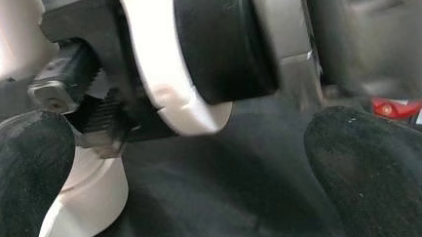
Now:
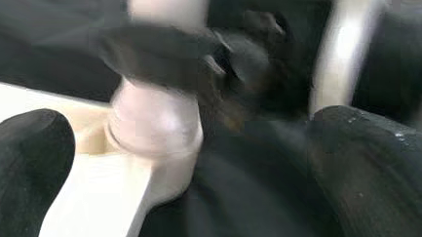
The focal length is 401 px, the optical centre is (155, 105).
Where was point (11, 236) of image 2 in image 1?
on the gripper
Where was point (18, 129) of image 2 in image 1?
on the gripper
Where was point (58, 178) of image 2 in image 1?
on the gripper
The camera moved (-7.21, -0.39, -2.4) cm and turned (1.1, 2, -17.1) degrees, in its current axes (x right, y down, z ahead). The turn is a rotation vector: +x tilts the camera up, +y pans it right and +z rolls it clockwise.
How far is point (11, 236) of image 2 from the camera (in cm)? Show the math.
In image 1: it moves with the camera, so can't triangulate
Depth ≈ 6.6 cm
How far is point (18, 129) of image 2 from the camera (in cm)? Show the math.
In image 1: it moves with the camera, so can't triangulate
Depth ≈ 8.0 cm
